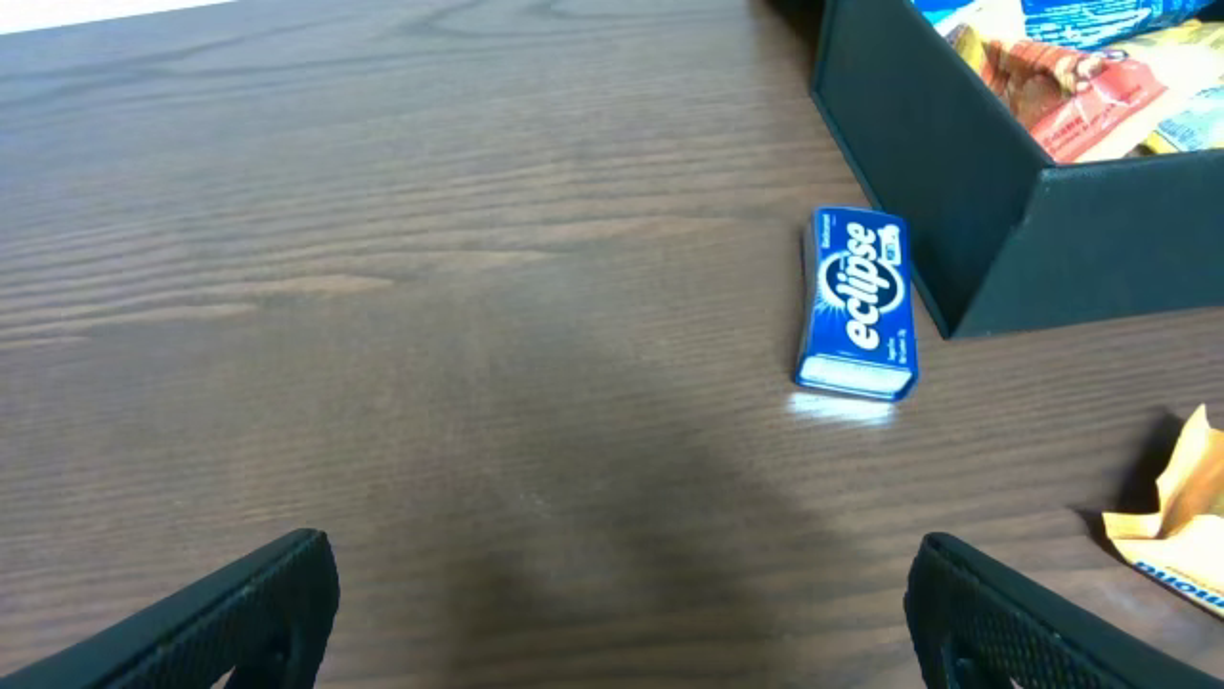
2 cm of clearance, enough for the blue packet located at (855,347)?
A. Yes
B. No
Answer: B
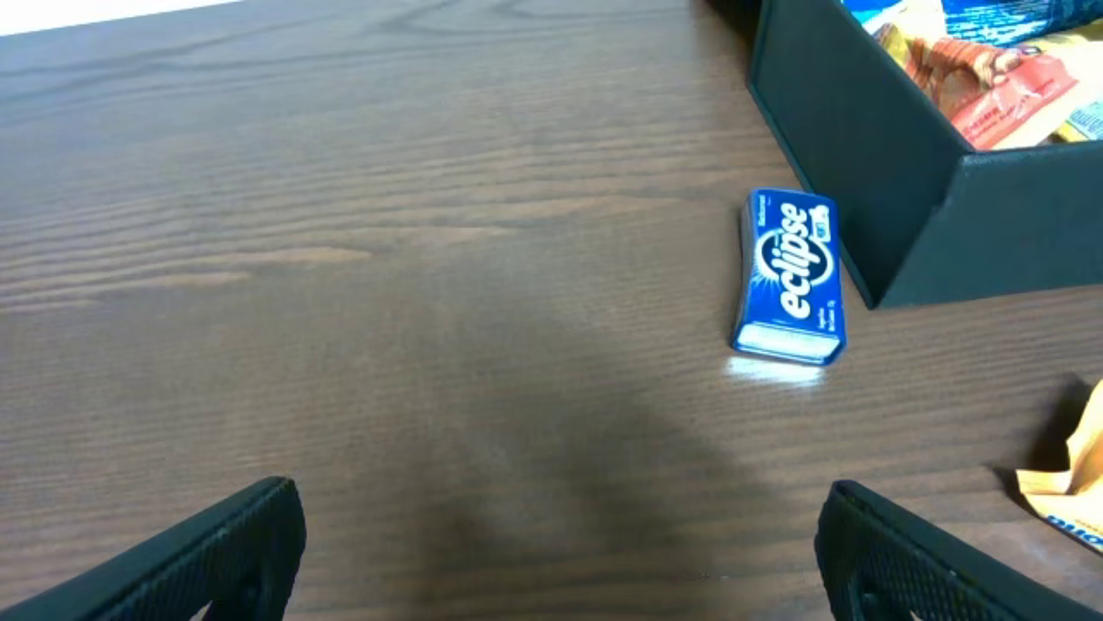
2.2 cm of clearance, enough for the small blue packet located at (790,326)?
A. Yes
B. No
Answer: B
